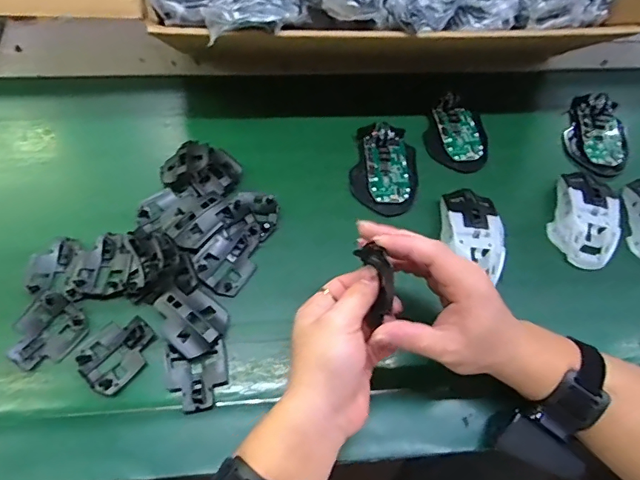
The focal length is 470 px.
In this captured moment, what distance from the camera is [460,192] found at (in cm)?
50.4

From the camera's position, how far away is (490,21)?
49.0 cm

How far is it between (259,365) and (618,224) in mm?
387

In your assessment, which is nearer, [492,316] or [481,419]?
[492,316]

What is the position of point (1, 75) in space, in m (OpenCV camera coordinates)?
(-0.385, -0.199, 0.573)

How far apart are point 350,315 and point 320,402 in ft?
0.207

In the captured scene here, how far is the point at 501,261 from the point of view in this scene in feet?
1.537

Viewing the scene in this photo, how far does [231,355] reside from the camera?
0.427m

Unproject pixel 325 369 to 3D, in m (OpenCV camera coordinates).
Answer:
(0.004, 0.089, 0.325)

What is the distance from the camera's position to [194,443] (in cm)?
39.3

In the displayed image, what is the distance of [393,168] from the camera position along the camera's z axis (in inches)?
20.74

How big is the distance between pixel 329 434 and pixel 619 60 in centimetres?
61.5

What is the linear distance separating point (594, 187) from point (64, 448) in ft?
1.843

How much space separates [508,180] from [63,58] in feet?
1.831

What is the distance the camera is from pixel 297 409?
320 mm

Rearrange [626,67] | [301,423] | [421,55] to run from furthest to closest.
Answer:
[626,67]
[421,55]
[301,423]

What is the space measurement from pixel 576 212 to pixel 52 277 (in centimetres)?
52.1

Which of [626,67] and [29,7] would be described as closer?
[29,7]

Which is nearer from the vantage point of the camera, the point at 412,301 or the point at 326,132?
the point at 412,301

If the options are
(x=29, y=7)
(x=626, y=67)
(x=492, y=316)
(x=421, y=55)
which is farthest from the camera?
(x=626, y=67)

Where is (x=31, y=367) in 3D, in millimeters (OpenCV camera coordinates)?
(-251, 111, 412)

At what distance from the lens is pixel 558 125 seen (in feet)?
1.884

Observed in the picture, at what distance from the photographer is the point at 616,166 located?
54.3 cm
